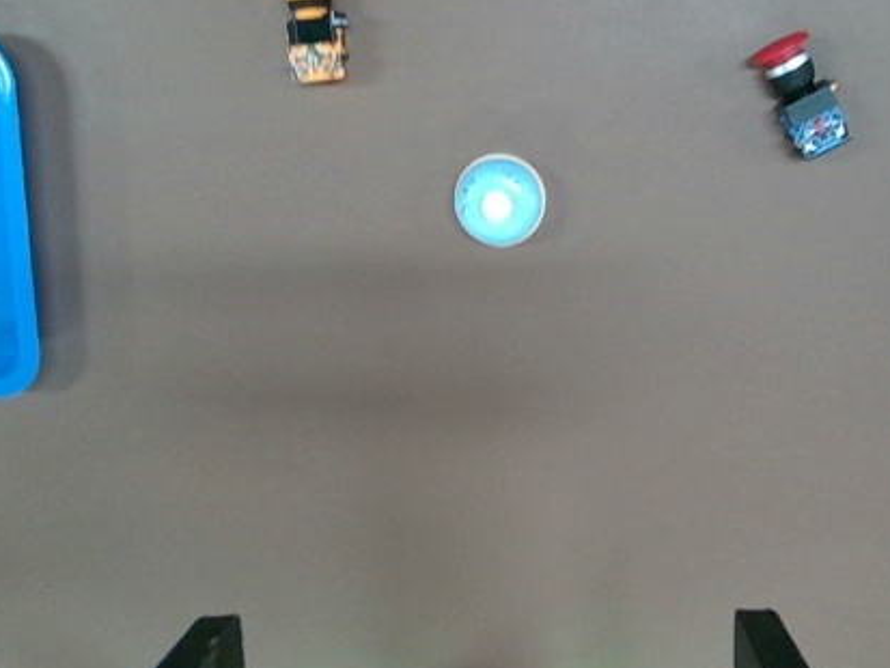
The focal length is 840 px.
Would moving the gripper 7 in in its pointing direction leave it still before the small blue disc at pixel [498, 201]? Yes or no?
Yes.
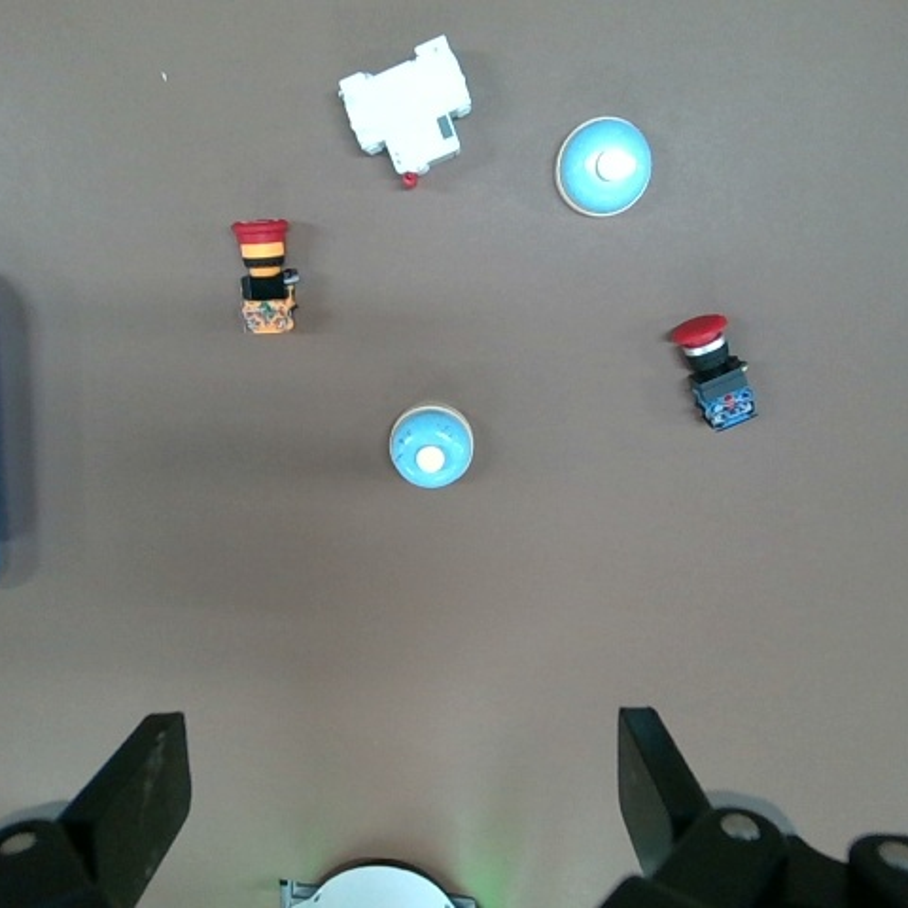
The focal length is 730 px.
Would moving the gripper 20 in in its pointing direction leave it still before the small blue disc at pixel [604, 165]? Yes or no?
No.
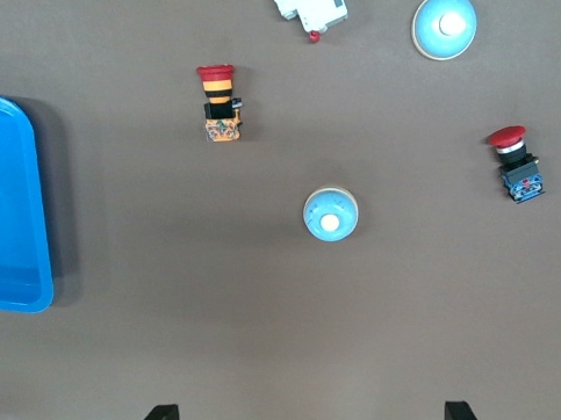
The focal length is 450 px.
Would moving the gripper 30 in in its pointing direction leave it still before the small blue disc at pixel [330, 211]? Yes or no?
No.
